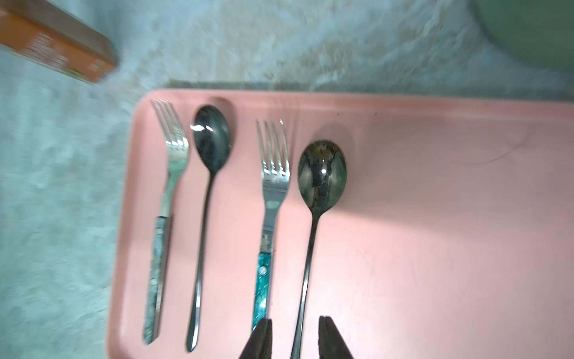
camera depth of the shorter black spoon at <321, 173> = 151 millimeters.
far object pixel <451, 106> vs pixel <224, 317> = Pixel <224, 317>.
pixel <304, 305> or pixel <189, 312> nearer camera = Pixel <304, 305>.
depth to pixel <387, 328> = 159 millimeters.
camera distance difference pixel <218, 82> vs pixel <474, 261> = 34 millimeters.
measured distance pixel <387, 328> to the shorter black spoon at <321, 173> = 126 millimeters.
